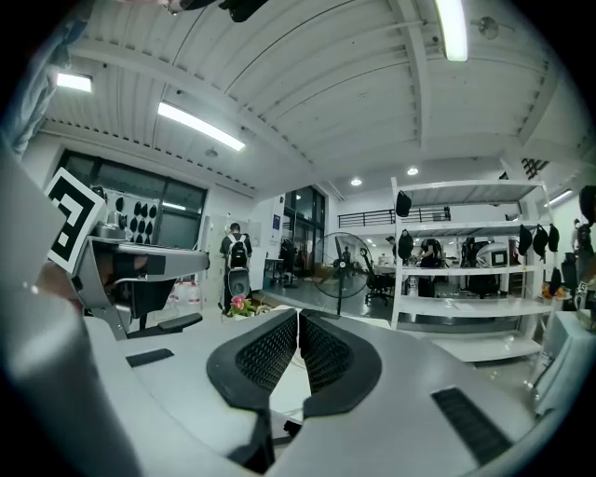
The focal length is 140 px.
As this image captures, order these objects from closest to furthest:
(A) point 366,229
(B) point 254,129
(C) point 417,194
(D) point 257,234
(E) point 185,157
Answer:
1. (C) point 417,194
2. (B) point 254,129
3. (E) point 185,157
4. (D) point 257,234
5. (A) point 366,229

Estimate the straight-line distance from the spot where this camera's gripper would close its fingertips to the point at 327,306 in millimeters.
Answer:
2536

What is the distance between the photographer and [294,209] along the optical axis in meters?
5.696

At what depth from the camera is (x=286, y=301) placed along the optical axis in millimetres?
2694

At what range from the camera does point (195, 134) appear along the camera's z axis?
163.0cm

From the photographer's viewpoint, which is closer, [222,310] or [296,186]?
[222,310]

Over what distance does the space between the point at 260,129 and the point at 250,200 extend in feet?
7.405

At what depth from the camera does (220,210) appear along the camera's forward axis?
298.9 cm

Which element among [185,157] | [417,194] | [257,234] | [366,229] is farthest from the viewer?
[366,229]

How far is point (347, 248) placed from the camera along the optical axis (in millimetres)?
1646

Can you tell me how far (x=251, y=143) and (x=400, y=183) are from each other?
6.712 m

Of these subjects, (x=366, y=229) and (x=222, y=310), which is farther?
(x=366, y=229)

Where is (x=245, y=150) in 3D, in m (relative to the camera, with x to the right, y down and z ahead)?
(-0.947, -1.614, 2.150)

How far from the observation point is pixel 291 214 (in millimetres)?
5496

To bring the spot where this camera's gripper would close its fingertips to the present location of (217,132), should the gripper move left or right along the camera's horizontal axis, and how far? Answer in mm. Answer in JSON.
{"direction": "left", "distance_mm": 989}

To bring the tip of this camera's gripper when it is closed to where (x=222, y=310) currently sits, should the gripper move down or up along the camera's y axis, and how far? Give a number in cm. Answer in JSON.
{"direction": "down", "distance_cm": 123.0}

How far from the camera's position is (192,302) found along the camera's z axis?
2.030 metres

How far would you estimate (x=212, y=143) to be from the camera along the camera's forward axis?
6.262ft

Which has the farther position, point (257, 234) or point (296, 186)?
point (257, 234)

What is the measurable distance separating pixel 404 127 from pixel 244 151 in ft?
8.444

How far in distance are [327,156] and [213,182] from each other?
2.501m

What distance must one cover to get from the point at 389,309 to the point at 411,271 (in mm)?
1343

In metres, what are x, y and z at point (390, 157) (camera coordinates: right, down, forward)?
(1.432, -1.310, 1.783)

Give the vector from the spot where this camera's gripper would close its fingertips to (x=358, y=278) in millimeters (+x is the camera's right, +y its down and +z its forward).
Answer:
(716, 378, 1459)

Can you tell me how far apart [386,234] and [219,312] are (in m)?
7.171

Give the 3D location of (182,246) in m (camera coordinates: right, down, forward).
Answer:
(-2.520, 0.102, 2.558)

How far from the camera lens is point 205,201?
112.00 inches
